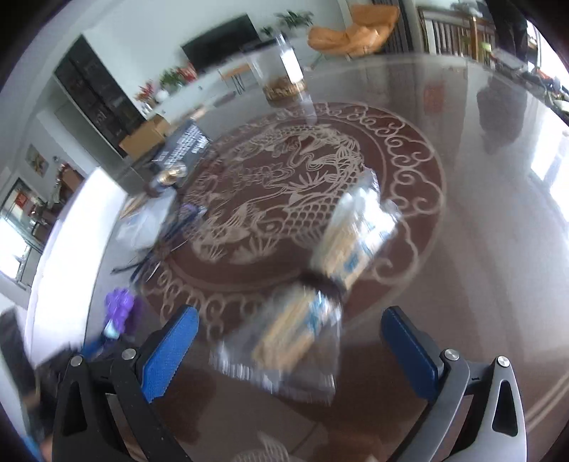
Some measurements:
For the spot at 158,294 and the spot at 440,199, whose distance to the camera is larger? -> spot at 158,294
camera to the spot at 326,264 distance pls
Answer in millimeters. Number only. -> 115
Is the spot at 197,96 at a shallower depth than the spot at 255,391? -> no
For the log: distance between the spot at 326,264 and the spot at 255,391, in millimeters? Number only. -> 94
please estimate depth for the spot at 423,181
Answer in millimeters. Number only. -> 152
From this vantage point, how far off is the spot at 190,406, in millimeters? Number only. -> 122
